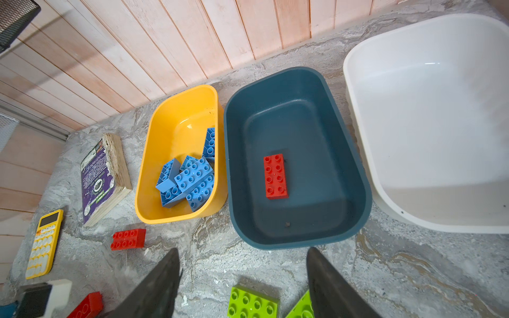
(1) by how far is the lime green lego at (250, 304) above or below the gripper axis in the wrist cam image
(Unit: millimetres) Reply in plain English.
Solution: 174 mm down.
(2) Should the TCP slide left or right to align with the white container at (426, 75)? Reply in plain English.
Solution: Confirmed: right.
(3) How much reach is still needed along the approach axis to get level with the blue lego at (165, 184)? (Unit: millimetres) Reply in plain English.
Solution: Roughly 206 mm.
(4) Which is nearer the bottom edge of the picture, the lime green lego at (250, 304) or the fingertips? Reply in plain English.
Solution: The lime green lego at (250, 304) is closer to the bottom edge than the fingertips.
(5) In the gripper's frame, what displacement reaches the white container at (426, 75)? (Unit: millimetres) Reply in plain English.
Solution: Measured from the fingertips in the tool frame, the white container at (426, 75) lies 281 mm to the right, 68 mm up and 223 mm forward.
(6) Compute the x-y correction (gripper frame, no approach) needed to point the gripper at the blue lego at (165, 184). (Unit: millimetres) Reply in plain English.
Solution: To line the gripper up with the blue lego at (165, 184) in its own frame, it should move 136 mm to the left and 102 mm down.
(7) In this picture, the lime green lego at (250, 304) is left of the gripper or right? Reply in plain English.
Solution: Right, that's it.
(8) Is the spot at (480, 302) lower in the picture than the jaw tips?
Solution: Yes.
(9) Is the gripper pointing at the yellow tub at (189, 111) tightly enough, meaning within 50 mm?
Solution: No
